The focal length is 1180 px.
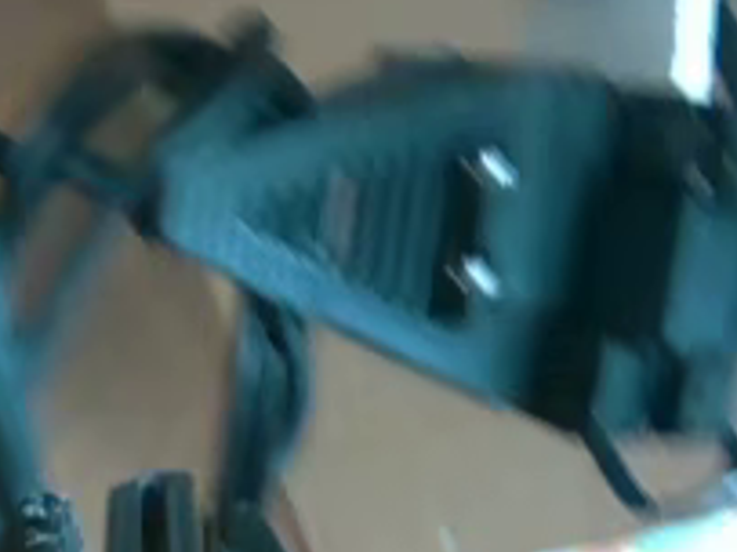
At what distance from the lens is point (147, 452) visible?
0.732 metres

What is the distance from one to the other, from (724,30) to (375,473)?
741 mm

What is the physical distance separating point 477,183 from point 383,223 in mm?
19

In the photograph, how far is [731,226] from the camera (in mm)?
234

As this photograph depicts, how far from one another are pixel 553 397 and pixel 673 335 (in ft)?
0.083

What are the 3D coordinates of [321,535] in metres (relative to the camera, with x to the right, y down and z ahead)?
(-0.043, 0.208, 0.991)

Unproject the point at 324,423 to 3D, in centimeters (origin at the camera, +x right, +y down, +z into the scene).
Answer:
(-3.9, 11.4, 96.1)

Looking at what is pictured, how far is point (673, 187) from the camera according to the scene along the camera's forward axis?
0.234 meters

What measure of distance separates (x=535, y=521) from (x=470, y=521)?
0.160 feet

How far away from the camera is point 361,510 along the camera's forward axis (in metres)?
0.980

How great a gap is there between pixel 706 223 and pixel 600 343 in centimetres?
2.9

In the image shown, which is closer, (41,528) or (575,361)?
(41,528)

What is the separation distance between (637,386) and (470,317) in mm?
32

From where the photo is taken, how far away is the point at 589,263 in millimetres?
242

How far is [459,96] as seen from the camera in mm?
225

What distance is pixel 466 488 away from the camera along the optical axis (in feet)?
3.156

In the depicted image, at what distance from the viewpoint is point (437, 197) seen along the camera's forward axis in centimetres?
22.9

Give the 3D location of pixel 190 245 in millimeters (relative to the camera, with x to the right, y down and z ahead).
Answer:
(-32, -6, 212)

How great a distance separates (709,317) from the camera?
0.232 meters
